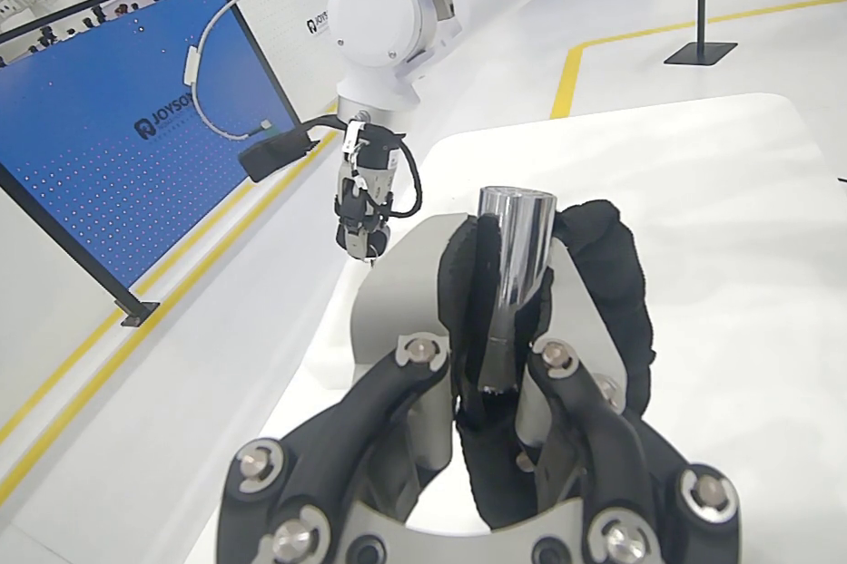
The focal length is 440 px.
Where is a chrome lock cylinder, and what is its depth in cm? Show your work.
Position in the image: (515, 257)
Opposite edges: (496, 393), (519, 188)
Size in the image = sqrt((519 - 496)^2 + (393 - 188)^2) = 206 px
Real size: about 5.2 cm
Depth = focal length * real size / size in the image = 440 * 5.2 / 206 = 11.1 cm
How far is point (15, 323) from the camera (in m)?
1.618
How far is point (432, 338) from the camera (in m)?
0.092
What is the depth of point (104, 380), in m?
1.649
